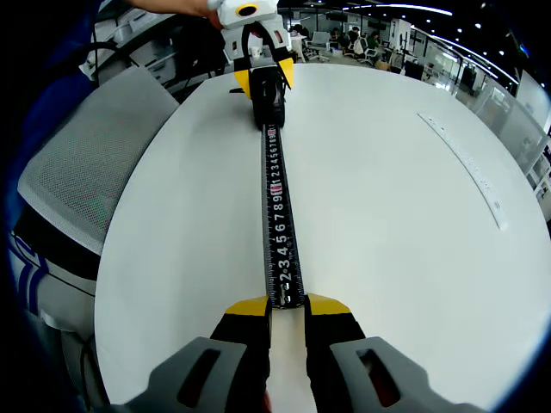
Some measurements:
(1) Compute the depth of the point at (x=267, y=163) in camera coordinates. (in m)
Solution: 0.188m.
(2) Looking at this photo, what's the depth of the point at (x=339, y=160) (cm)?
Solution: 20.2cm.
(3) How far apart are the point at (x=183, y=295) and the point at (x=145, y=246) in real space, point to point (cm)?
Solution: 7.9cm.
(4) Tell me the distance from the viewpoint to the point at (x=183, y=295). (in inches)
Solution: 5.1in.
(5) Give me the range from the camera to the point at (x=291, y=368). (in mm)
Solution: 96mm.
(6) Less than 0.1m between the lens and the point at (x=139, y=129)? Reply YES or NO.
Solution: NO.
